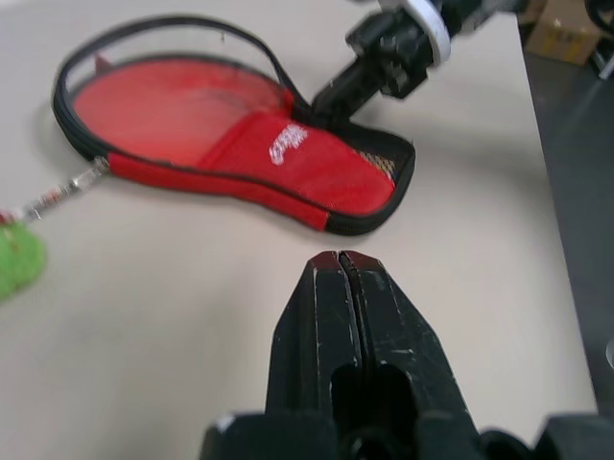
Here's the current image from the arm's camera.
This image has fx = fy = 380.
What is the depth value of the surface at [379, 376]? Its depth is about 61 mm.
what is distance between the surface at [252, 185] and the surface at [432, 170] 148 mm or so.
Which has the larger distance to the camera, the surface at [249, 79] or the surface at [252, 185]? It would be the surface at [249, 79].
